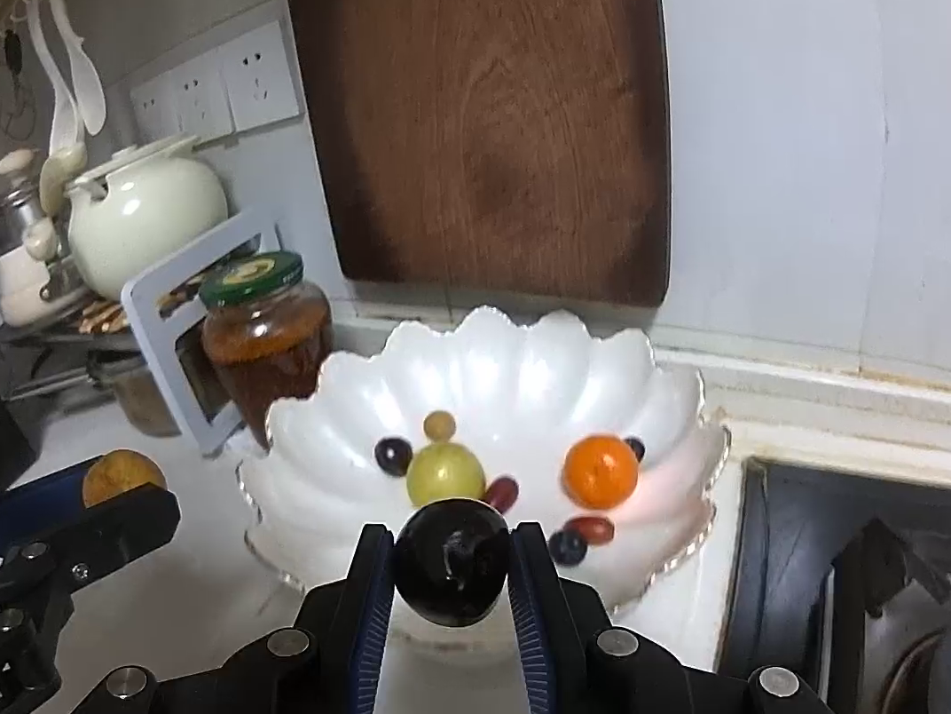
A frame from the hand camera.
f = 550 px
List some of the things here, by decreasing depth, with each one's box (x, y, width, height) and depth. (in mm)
white scalloped bowl: [239, 307, 489, 347]; 417 mm
white ceramic pot: [66, 135, 162, 166]; 385 mm
dark blueberry: [374, 437, 39, 41]; 369 mm
glass jar: [199, 251, 133, 197]; 369 mm
green fruit: [406, 442, 80, 64]; 318 mm
orange fruit: [562, 435, 78, 75]; 305 mm
dark blueberry: [548, 528, 41, 39]; 286 mm

